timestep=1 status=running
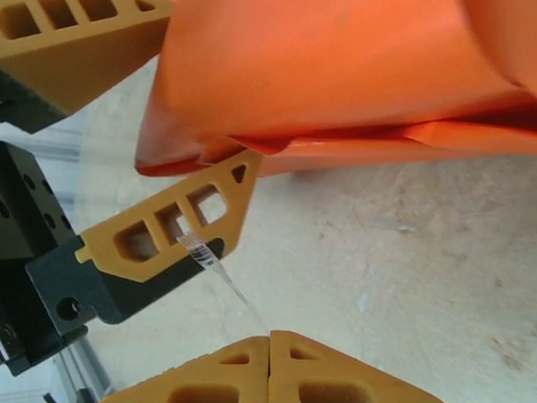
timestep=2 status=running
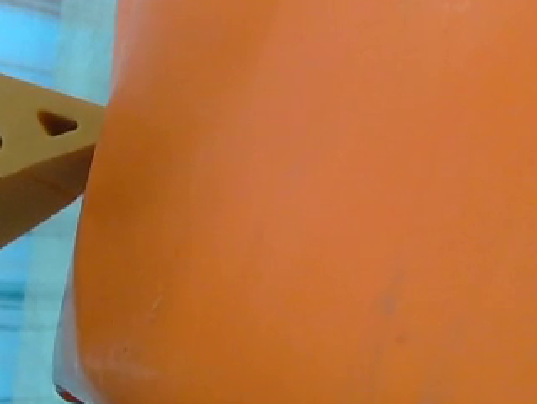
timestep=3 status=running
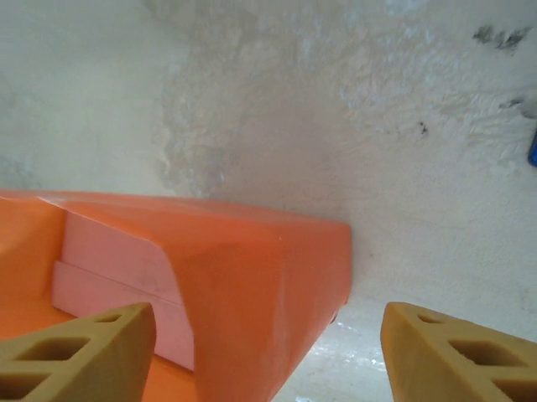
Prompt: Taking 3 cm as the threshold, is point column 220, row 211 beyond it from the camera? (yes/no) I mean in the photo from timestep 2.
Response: Yes

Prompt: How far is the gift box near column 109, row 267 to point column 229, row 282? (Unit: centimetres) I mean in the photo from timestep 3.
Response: Roughly 11.4 cm

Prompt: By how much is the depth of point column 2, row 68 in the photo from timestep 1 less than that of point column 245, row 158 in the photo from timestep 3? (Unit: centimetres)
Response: 18.7 cm

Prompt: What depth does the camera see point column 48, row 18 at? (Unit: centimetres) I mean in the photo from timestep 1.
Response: Roughly 13.2 cm

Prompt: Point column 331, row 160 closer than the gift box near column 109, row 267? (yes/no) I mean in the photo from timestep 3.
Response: No

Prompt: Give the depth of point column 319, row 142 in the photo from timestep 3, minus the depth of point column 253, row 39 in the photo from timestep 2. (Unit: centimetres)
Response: 21.1 cm

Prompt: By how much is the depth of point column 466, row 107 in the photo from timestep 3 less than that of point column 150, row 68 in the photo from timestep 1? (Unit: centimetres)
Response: 17.8 cm

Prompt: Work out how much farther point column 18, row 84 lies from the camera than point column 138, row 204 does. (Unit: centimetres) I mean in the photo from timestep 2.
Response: Roughly 3.0 cm

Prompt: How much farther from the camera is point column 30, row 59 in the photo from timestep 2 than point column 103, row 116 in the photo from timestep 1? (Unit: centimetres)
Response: 12.9 cm

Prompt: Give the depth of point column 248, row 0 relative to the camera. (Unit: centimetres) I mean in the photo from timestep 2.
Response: Roughly 7.2 cm

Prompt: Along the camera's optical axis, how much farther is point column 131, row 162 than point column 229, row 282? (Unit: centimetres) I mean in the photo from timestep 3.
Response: Roughly 27.8 cm

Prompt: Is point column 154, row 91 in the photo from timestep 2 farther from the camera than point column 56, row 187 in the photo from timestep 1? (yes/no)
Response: No

